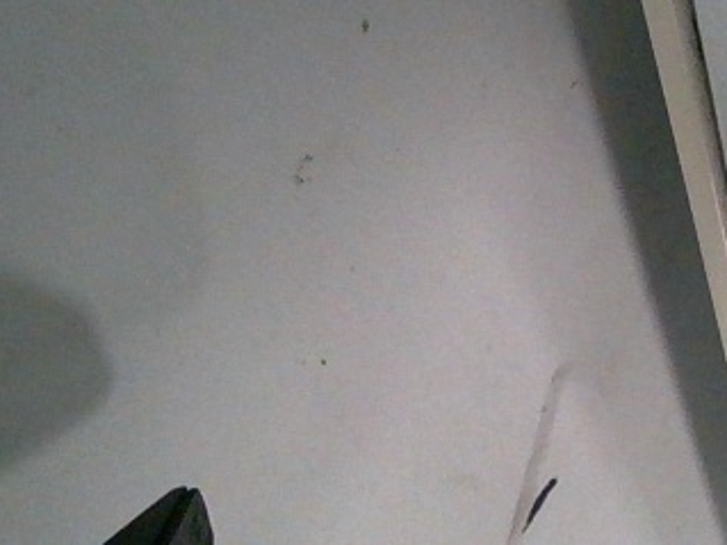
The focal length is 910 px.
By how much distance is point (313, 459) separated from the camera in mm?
134

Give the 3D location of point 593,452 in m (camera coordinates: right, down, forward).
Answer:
(0.052, 0.041, 0.199)

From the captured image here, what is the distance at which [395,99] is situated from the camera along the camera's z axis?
5.37 inches

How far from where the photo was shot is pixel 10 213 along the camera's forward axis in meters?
0.098

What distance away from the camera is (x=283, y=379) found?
12.8cm

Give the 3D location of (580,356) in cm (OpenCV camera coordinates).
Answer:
(4.6, 1.8, 18.8)

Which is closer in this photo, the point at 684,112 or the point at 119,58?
the point at 119,58

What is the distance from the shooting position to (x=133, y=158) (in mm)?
107

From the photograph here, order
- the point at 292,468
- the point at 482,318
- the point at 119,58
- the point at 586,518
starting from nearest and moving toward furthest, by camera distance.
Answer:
the point at 119,58 → the point at 292,468 → the point at 482,318 → the point at 586,518

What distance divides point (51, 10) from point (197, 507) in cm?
5.4

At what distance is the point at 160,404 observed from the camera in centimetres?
11.4

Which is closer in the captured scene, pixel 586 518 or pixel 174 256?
pixel 174 256

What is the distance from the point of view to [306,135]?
12.5 cm

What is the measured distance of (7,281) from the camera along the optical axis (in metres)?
0.099

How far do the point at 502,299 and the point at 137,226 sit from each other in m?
0.076

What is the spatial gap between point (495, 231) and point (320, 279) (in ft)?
0.138

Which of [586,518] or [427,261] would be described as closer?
[427,261]

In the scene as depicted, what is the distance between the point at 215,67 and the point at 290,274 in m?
0.029

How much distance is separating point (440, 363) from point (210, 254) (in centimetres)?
5.2

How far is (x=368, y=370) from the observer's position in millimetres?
140

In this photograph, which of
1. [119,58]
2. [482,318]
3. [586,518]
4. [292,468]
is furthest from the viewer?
[586,518]

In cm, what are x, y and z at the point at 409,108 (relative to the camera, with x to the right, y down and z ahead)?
(0.7, -2.5, 13.9)
